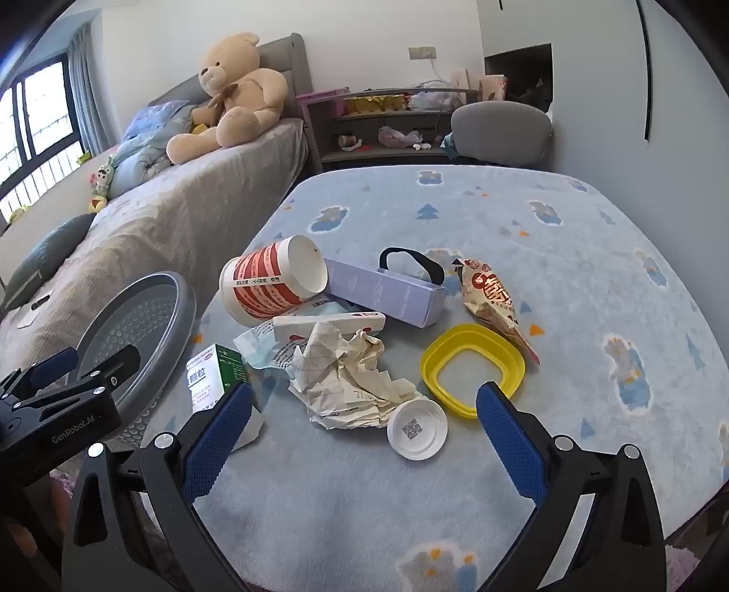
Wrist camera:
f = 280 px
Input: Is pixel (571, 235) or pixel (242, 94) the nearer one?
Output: Pixel (571, 235)
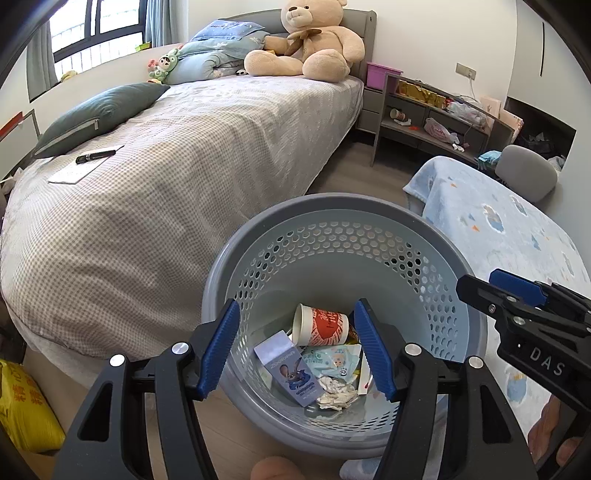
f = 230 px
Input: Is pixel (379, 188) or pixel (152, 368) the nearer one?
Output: Pixel (152, 368)
